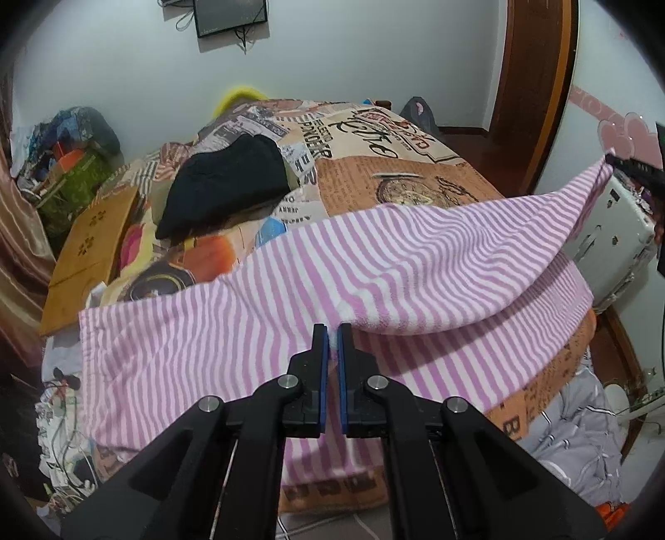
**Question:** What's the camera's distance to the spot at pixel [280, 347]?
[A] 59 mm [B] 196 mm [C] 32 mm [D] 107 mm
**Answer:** [B]

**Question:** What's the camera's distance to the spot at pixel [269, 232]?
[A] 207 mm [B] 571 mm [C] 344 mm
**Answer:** [C]

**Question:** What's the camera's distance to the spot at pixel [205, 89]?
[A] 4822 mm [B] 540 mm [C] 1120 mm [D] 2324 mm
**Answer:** [C]

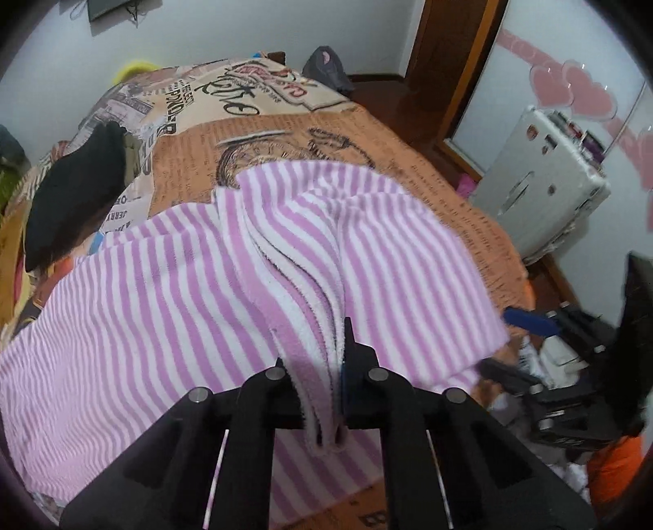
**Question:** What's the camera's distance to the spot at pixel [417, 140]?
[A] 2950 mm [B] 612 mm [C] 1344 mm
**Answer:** [C]

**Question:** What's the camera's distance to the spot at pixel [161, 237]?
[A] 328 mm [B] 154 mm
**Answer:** [B]

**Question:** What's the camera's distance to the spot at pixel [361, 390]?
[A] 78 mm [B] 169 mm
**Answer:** [A]

